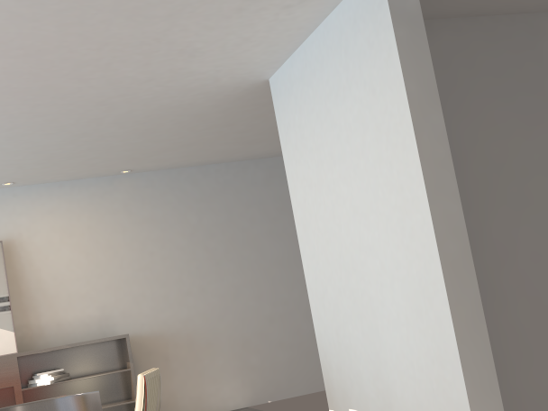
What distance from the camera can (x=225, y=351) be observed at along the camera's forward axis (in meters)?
10.1

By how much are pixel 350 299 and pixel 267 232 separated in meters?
4.55

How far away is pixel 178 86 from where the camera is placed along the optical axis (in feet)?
22.4

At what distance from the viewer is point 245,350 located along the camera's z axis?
10155mm

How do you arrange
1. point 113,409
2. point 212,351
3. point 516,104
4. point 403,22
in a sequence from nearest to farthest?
1. point 403,22
2. point 516,104
3. point 113,409
4. point 212,351

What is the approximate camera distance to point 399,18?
496 centimetres

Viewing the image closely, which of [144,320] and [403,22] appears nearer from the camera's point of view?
[403,22]

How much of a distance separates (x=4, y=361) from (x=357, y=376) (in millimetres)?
4381

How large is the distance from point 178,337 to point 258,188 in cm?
222

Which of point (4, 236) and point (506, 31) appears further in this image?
point (4, 236)

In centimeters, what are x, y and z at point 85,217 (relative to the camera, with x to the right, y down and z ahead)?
(-233, 15, 982)

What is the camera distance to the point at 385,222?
5.34 metres

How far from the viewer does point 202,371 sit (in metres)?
9.93

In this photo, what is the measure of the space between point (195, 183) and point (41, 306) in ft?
8.09

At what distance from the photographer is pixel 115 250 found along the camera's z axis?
9869 millimetres

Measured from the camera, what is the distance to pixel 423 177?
189 inches

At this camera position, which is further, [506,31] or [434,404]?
[506,31]

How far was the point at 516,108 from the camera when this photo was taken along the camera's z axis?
6380 millimetres

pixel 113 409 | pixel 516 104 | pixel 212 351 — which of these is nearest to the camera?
pixel 516 104

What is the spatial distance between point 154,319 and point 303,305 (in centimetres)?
197

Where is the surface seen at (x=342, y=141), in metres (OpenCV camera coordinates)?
(0.50, -0.47, 5.81)

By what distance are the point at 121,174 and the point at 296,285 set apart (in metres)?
2.69

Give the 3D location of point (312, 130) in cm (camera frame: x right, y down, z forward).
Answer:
(30, -59, 631)
